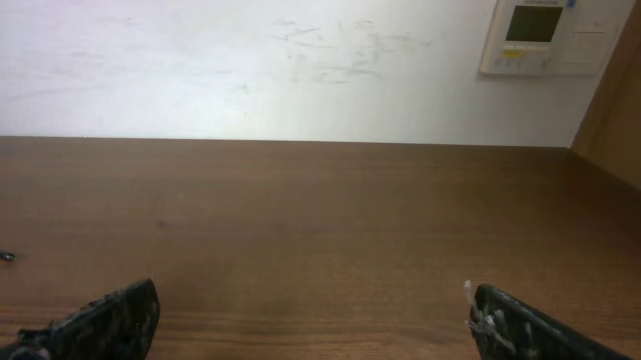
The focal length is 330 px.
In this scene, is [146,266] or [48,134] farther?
[48,134]

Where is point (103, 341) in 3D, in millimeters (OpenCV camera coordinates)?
(-48, 36, 72)

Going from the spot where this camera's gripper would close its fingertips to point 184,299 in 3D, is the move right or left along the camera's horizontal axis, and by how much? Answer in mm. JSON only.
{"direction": "left", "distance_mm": 122}

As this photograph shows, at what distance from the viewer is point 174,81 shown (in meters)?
0.56

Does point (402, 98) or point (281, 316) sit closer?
point (281, 316)

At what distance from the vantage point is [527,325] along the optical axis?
71 millimetres

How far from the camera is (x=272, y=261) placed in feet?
1.13

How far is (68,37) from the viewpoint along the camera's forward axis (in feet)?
1.71

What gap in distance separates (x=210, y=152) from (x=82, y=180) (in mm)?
191

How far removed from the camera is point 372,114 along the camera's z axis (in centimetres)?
60.9

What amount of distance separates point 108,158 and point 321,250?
1.331ft

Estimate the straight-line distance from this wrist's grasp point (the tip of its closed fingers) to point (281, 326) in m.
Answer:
0.21

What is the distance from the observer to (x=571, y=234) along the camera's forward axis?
408 millimetres

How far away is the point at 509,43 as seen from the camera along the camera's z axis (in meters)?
0.55

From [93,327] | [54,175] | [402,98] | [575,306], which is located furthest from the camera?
[402,98]

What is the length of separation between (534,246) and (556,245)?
29mm

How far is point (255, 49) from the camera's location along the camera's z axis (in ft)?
1.78

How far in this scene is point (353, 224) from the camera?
1.334ft

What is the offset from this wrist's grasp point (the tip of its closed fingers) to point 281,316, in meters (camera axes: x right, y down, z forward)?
(-0.031, 0.086, 0.191)

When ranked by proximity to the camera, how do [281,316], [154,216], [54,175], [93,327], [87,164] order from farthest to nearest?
1. [87,164]
2. [54,175]
3. [154,216]
4. [281,316]
5. [93,327]

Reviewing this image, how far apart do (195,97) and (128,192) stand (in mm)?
215

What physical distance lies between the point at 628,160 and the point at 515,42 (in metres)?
0.28

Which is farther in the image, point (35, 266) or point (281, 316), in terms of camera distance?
point (35, 266)

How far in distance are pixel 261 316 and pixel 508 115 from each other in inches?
23.13

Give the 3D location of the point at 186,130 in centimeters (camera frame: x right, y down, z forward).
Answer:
(-24.5, -9.2, 60.7)

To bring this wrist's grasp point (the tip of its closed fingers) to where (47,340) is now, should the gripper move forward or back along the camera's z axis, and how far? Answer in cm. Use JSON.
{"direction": "back", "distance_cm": 3.6}

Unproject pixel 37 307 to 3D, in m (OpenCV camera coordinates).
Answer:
(-0.246, 0.113, 0.283)
